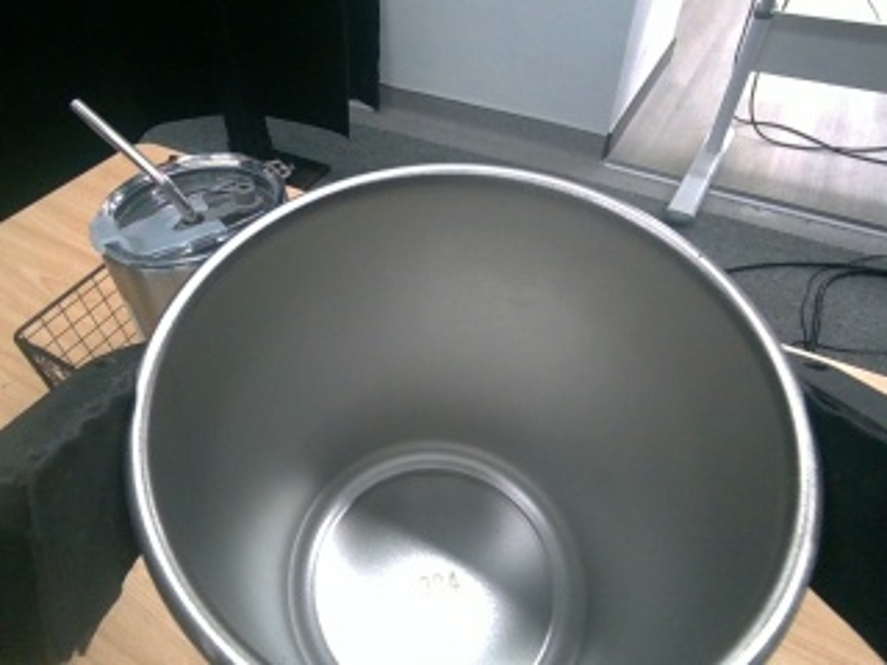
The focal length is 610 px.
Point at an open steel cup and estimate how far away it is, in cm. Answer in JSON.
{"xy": [475, 428], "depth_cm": 11.7}
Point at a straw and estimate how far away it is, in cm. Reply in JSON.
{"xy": [134, 156], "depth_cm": 26.1}
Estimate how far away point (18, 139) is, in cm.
118.7
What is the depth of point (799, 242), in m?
1.48
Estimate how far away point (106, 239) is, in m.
0.25
